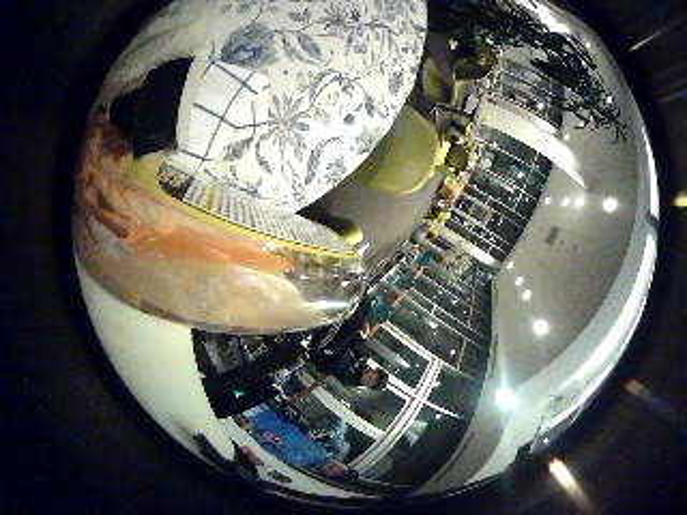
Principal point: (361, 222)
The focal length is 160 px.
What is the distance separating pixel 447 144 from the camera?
238.0 centimetres

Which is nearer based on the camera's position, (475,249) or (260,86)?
(260,86)

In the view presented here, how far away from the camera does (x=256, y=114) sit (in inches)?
7.28

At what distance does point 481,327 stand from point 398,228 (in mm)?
3461

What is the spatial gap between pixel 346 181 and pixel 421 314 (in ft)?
11.82

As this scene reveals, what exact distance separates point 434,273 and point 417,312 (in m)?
1.24

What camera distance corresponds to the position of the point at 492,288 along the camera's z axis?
3280 millimetres

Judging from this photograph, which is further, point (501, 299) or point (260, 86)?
point (501, 299)

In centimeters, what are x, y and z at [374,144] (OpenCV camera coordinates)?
(2.6, -20.3, 44.6)

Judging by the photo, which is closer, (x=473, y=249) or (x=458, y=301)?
(x=458, y=301)

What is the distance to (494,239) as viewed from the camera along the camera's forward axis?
4.12 m

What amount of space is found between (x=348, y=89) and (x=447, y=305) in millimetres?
4630

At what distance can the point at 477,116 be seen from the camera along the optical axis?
5.945 feet

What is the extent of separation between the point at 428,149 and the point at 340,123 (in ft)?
1.83

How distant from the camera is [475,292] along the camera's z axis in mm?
3543

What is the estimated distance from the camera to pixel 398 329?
3160mm

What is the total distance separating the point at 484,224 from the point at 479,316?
2.74 m

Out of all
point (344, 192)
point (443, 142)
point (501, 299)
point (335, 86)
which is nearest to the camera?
point (335, 86)

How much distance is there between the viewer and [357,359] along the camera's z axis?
124.8cm

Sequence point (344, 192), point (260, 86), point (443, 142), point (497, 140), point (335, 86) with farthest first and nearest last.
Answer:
point (497, 140) → point (443, 142) → point (344, 192) → point (335, 86) → point (260, 86)

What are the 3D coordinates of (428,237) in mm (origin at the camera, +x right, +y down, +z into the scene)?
(1977, 699, 4874)

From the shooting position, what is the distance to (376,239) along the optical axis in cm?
322.1

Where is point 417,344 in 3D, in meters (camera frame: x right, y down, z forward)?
(1.175, 2.932, 2.923)
